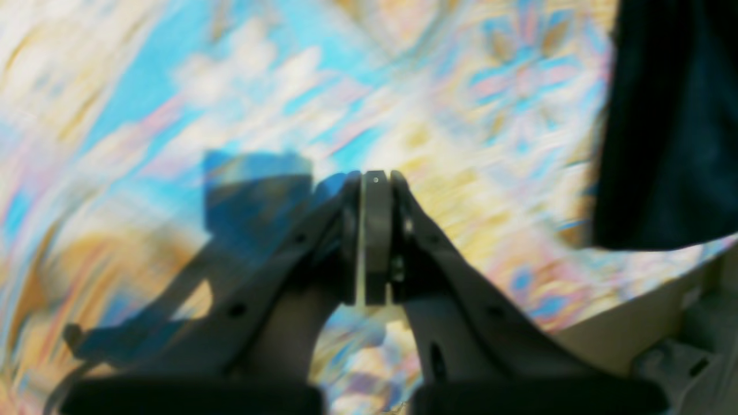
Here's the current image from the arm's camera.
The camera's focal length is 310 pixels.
(1) Next: the spot at x=594, y=217 or the spot at x=336, y=204, which is closer to the camera?
Solution: Of the spot at x=594, y=217 and the spot at x=336, y=204, the lower depth value goes to the spot at x=336, y=204.
(2) What's the difference between how far the spot at x=405, y=117 is and how far the spot at x=179, y=121 is from the camera, in cm?
Solution: The difference in camera distance, the spot at x=405, y=117 minus the spot at x=179, y=121, is 2.9 cm.
(3) Say which is nearer to the lens: the spot at x=388, y=114 or the spot at x=588, y=302.
Solution: Between the spot at x=388, y=114 and the spot at x=588, y=302, the one closer to the camera is the spot at x=388, y=114.
(4) Not the pixel distance, the real one: how far is the spot at x=179, y=121 from the spot at x=336, y=204, in cm?
Solution: The Euclidean distance from the spot at x=179, y=121 to the spot at x=336, y=204 measures 6.4 cm.
(5) distance from the spot at x=588, y=302 to the spot at x=594, y=217, in cm?
Solution: The distance separating the spot at x=588, y=302 and the spot at x=594, y=217 is roughly 5.9 cm.
(6) please estimate depth for the spot at x=537, y=302
[cm]
Solution: From the lens, the spot at x=537, y=302 is about 19.3 cm away.
